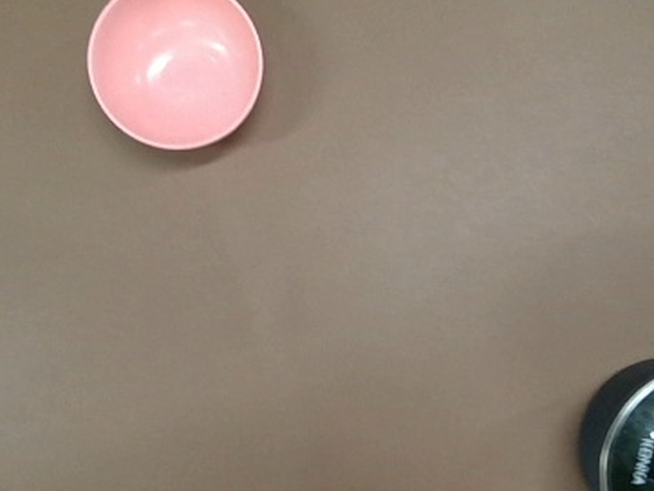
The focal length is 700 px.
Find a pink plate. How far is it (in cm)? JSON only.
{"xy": [174, 47], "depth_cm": 59.2}
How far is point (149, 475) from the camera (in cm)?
61.7
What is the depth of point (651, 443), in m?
0.534
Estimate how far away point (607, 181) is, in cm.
61.3
